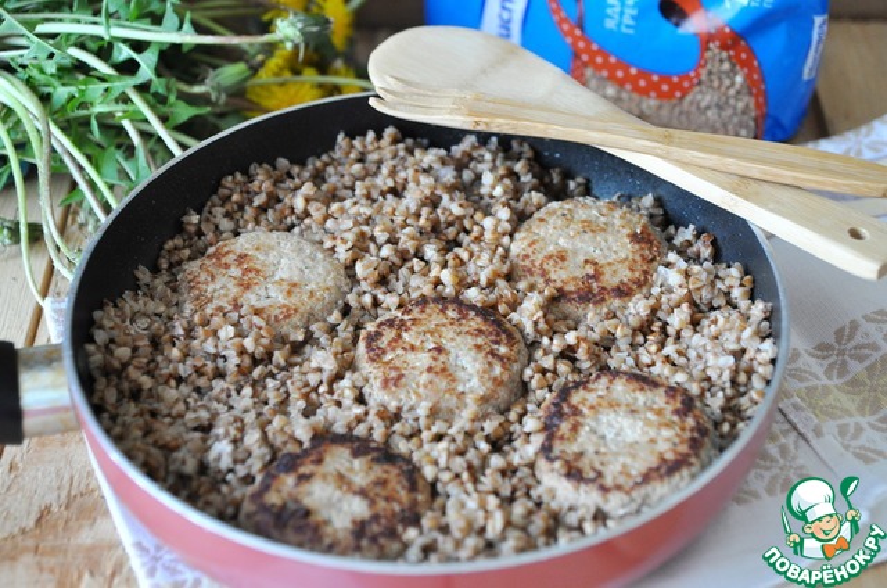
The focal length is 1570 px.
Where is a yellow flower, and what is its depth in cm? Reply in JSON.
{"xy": [283, 89], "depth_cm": 77.5}
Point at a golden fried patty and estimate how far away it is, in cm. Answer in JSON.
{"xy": [338, 499], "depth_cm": 52.5}
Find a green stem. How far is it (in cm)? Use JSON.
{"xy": [147, 33], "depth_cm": 68.3}
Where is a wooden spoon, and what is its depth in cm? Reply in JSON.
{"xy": [645, 139], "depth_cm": 61.3}
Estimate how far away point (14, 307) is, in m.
0.699
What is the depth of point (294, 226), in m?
0.648
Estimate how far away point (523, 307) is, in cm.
59.6
